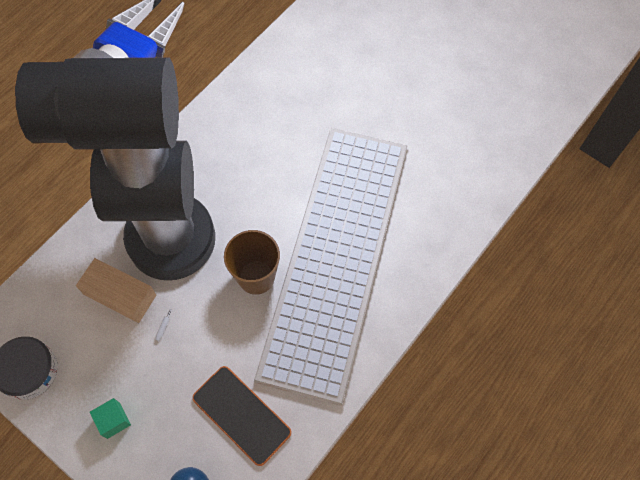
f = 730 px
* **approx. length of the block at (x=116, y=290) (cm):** 10.5
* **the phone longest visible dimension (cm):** 14.0
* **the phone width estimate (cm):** 6.7
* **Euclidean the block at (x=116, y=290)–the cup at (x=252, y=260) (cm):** 20.4
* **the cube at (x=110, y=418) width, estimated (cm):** 4.2
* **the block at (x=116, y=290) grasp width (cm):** 5.3
